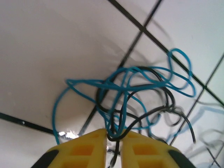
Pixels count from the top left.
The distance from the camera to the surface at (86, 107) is 4 inches.
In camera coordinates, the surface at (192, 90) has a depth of 6 inches.
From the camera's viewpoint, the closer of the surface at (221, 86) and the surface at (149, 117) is the surface at (149, 117).
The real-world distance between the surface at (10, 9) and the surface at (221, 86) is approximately 8 inches.
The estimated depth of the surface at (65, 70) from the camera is 4 inches.
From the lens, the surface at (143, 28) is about 4 inches away.
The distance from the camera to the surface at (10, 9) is 3 inches.
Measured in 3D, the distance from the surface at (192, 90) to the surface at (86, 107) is 4 inches.
